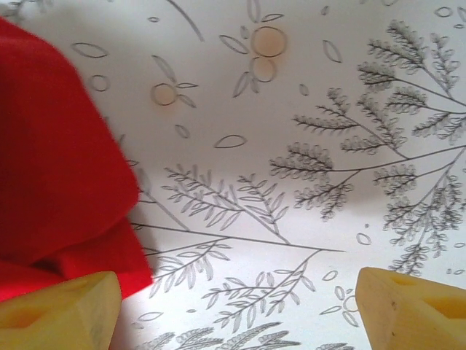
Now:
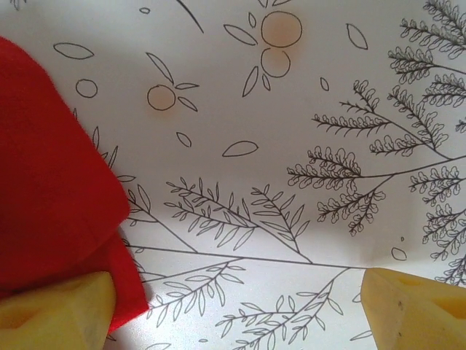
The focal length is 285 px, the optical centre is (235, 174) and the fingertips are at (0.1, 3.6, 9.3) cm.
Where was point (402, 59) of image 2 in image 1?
[369, 72]
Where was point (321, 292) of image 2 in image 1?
[296, 270]
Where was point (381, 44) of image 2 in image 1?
[352, 59]
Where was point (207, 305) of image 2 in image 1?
[196, 279]
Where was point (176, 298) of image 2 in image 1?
[169, 272]
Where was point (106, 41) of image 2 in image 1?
[118, 44]
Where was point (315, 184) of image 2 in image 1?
[293, 175]
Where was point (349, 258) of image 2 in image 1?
[320, 241]
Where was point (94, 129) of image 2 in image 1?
[104, 119]
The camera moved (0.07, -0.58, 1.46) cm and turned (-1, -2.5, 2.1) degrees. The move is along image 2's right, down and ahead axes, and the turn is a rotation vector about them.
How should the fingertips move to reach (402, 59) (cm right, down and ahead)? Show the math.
Match in image 1: (369, 72)
Lens distortion: small
Without the rotation = (369, 72) rotated by (1, 2.5, -2.1) degrees = (381, 59)
Shift in x = 381 - 402 = -21 px
Pixels from centre = 381 - 235 = 146 px
Depth = (focal length * move right - pixels from centre * move ahead) / shift = (285 * 0.07 - 146 * 1.46) / (-21) = (19.95 - 213.16) / (-21) = -193.21 / (-21) = 9.2 cm
Right of the camera = (x - centre x) * depth / focal length = (402 - 235) * 9.2 / 285 = 5.4 cm
Down from the camera = (y - centre y) * depth / focal length = (59 - 174) * 9.2 / 285 = -3.7 cm
From the fingertips = (right, down, depth) - fingertips = (5.4, -3.7, 9.2) - (0.1, 3.6, 9.3) = (5.3, -7.3, -0.1) cm
Would closing now pinch that exact spot? no
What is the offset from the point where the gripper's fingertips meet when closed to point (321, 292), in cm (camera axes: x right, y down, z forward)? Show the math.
Match in image 1: (296, 270)
Lens distortion: small
Without the rotation = (296, 270) rotated by (1, 2.5, -2.1) degrees = (312, 263)
Shift in y = 263 - 292 = -29 px
Pixels from centre = 263 - 174 = 89 px
Depth = (focal length * move down - pixels from centre * move ahead) / shift = (285 * (-0.58) - 89 * 1.46) / (-29) = (-165.3 - 129.94) / (-29) = -295.24 / (-29) = 10.2 cm
Right of the camera = (x - centre x) * depth / focal length = (321 - 235) * 10.2 / 285 = 3.1 cm
Down from the camera = (y - centre y) * depth / focal length = (292 - 174) * 10.2 / 285 = 4.2 cm
From the fingertips = (right, down, depth) - fingertips = (3.1, 4.2, 10.2) - (0.1, 3.6, 9.3) = (3.0, 0.6, 0.9) cm
Would closing now pinch that exact spot? maybe
